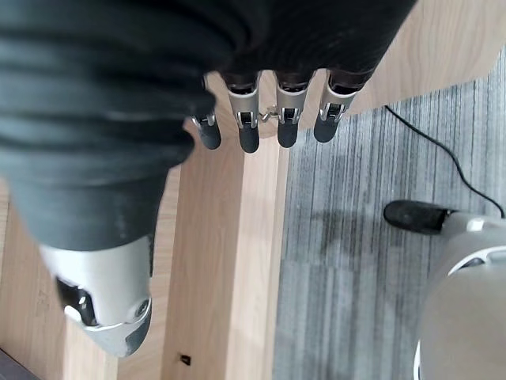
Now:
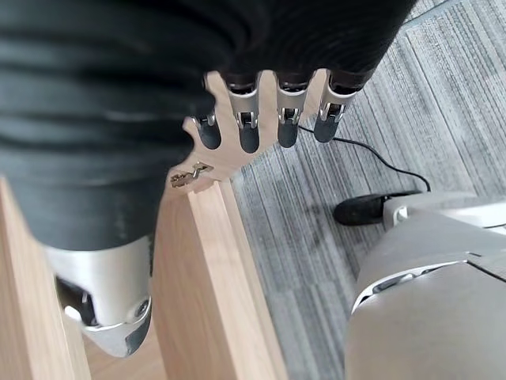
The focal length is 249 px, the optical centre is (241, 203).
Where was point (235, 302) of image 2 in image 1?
[253, 253]
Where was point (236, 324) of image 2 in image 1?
[247, 272]
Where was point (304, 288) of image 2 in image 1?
[322, 267]
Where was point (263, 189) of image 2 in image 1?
[320, 161]
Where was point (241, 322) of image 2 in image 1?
[252, 273]
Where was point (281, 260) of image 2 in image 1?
[310, 234]
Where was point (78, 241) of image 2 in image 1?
on the gripper
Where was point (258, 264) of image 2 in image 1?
[285, 229]
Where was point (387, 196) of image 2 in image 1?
[450, 211]
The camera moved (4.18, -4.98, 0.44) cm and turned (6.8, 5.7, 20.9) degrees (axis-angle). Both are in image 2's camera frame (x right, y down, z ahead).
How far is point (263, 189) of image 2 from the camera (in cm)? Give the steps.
In image 1: (320, 161)
Lens distortion: small
With the camera's turn undone = (320, 161) rotated by (-6.8, -5.7, -20.9) degrees = (279, 171)
Parallax in y = 171 − 189 = -18 px
Pixels from centre = 171 − 203 = -32 px
Depth = (focal length × move down − pixels from centre × move ahead) ÷ parallax = (249 × (-4.98) − (-32) × 0.44) ÷ (-18) = (-1240.02 − (-14.08)) ÷ (-18) = -1225.94 ÷ (-18) = 68.1 cm
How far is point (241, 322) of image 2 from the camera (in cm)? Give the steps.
In image 1: (252, 273)
Lens distortion: small
With the camera's turn undone = (252, 273) rotated by (-6.8, -5.7, -20.9) degrees = (258, 301)
Parallax in y = 301 − 322 = -21 px
Pixels from centre = 301 − 203 = 98 px
Depth = (focal length × move down − pixels from centre × move ahead) ÷ parallax = (249 × (-4.98) − 98 × 0.44) ÷ (-21) = (-1240.02 − 43.12) ÷ (-21) = -1283.14 ÷ (-21) = 61.1 cm
